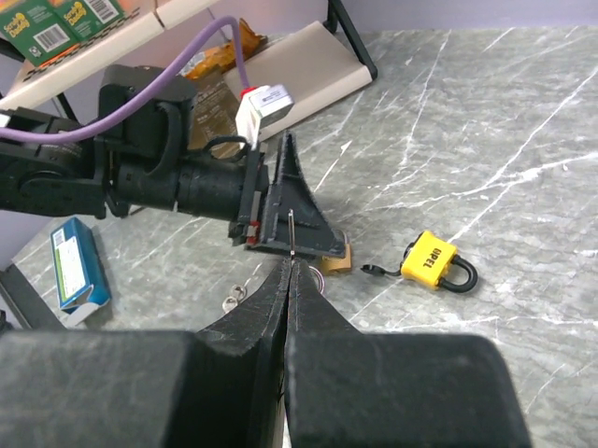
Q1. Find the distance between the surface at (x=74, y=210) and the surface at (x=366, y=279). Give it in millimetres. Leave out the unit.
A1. 277

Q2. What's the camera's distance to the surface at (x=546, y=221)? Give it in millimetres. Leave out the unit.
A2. 352

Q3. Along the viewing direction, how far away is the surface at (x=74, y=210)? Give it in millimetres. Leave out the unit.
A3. 296

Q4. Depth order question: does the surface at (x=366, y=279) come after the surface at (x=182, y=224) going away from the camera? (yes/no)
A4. no

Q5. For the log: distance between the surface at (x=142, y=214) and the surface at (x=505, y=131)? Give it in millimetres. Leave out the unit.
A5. 547

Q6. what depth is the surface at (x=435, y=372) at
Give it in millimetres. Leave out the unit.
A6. 32

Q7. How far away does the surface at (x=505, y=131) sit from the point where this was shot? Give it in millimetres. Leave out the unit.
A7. 433

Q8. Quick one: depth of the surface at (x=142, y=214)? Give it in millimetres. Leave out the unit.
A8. 609

